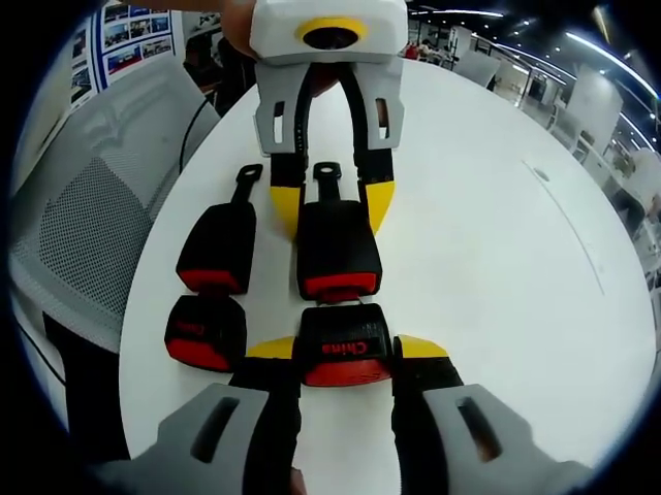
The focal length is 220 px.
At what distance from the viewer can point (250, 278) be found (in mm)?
154

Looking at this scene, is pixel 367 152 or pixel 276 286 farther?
pixel 276 286

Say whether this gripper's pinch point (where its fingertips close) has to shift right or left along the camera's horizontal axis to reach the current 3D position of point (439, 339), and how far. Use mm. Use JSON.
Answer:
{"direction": "right", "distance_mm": 68}

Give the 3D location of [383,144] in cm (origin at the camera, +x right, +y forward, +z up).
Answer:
(3.0, 12.6, 6.6)

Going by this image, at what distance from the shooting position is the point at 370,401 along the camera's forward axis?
108mm

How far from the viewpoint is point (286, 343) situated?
0.097 meters

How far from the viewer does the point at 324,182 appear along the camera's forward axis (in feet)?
0.638

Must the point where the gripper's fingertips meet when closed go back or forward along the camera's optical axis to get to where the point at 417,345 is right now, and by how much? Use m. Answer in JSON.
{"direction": "back", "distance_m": 0.033}

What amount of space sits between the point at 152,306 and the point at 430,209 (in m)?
0.275

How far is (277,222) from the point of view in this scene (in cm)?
18.7

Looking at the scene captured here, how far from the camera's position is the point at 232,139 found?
28.6cm

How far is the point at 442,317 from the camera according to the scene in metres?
0.140

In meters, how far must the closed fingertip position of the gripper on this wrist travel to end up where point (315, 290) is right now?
0.040

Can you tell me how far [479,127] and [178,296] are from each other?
552 mm

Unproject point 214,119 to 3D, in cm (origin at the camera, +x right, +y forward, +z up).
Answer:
(-25.5, 34.8, 27.2)

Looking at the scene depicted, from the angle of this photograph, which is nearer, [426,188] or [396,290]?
[396,290]

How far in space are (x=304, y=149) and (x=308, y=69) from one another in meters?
0.052

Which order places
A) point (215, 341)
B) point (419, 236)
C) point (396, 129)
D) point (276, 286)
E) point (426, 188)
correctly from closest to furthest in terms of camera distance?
point (215, 341)
point (396, 129)
point (276, 286)
point (419, 236)
point (426, 188)

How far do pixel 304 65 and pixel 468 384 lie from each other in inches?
8.96

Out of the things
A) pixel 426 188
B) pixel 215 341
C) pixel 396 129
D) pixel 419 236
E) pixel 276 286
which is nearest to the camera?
pixel 215 341

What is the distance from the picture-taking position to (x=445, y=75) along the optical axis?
586 mm

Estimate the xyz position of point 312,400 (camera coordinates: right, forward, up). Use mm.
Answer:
(-14, 107, -91)

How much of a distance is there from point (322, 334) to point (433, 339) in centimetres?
7.8

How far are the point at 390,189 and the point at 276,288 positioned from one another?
4.19 inches

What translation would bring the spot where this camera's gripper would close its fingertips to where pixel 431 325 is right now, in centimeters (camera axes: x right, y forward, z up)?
(6.3, 1.2, 0.8)

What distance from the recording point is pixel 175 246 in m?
0.169

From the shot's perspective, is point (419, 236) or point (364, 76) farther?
point (419, 236)
